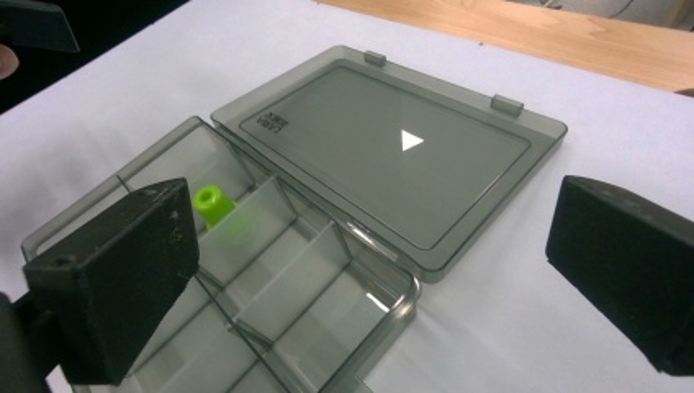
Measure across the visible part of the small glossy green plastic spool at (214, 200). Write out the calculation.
Actual span: about 1.7 cm
Endpoints: (200, 213), (223, 193)
Span in pixels = sqrt((223 - 200)^2 + (213 - 193)^2) = 30 px
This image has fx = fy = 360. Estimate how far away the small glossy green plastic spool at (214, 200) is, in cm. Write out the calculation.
Distance from the camera = focal length * actual span / span in pixels = 360 * 1.7 / 30 = 20.4 cm
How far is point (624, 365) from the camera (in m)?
0.146
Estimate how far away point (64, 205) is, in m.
0.289
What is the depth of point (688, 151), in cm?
19.6
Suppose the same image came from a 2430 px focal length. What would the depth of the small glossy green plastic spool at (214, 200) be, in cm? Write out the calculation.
Distance from the camera = focal length * actual span / span in pixels = 2430 * 1.7 / 30 = 137.7 cm
